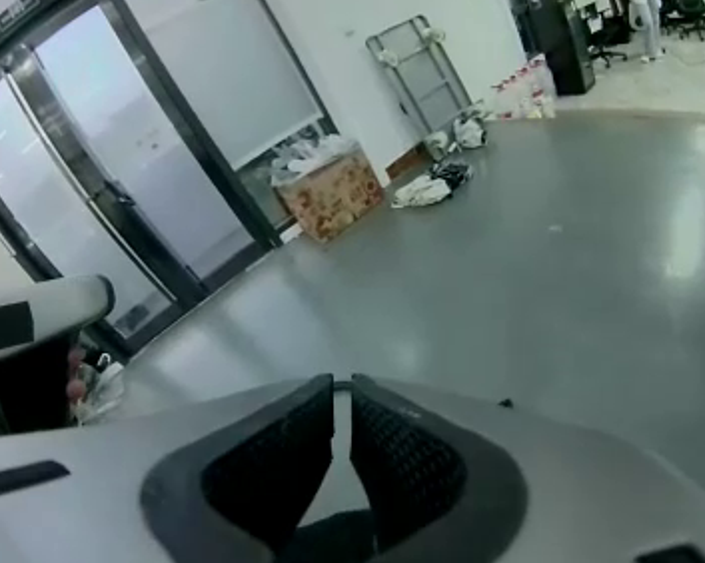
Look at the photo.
The surface at (280, 118) is how far from the camera in feet? 6.8 feet
I need to know which is nearer the camera, the surface at (402, 198) or the surface at (588, 210). The surface at (588, 210)
Using depth, how far is the surface at (416, 310) from the surface at (280, 118) in feet? 5.9 feet
What's the camera depth reading for the surface at (446, 108) in feet? 7.0 feet
Estimate depth: the surface at (416, 310). (in feet) 4.2 feet
From where this photo was taken, how far away is the surface at (300, 214) in feet? 6.7 feet
Camera-to-surface at (370, 2) range in feet? 5.5 feet
